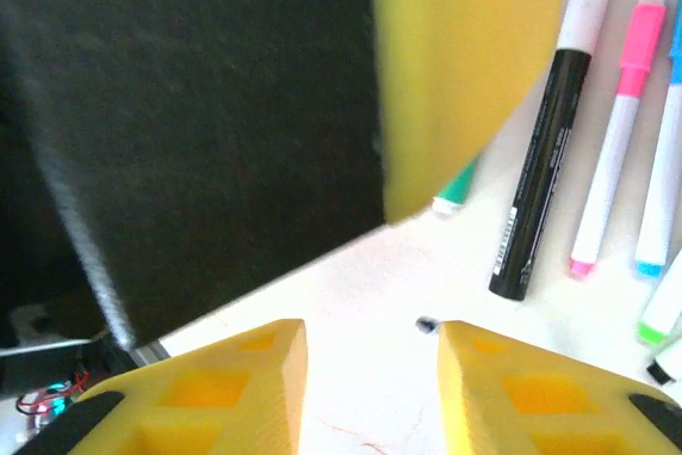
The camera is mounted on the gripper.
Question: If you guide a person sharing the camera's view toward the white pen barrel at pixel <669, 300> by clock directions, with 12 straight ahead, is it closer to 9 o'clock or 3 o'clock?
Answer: 3 o'clock

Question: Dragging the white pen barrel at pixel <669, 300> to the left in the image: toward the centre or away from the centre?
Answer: toward the centre

